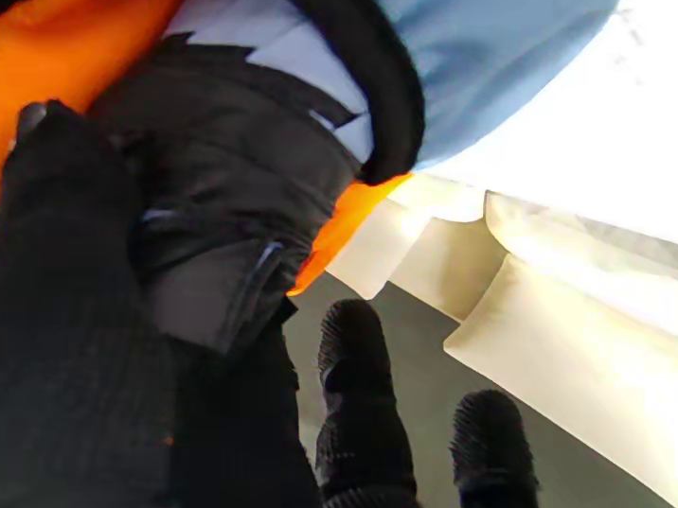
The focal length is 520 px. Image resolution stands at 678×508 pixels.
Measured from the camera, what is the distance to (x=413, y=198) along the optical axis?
2.502 feet

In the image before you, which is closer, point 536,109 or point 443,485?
point 536,109

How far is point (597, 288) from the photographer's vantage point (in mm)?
604

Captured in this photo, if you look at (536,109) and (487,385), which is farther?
(487,385)

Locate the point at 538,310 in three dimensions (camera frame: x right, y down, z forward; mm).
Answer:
(228, 68, 635)

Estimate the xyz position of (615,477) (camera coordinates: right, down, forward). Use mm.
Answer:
(272, 223, 536)

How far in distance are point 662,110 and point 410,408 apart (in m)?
0.465

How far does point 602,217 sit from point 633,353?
236mm

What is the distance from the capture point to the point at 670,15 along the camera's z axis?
206 mm

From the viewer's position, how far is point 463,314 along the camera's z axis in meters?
0.676

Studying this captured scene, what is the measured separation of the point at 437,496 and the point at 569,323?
0.800 feet

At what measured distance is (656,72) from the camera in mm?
237

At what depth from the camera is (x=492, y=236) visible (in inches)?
27.77

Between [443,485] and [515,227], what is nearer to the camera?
[443,485]

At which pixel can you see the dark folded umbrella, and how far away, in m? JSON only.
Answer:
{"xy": [232, 190], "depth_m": 0.089}

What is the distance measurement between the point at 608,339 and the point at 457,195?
249mm

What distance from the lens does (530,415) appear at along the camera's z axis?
592 millimetres

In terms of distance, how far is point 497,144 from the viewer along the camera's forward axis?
1.271ft
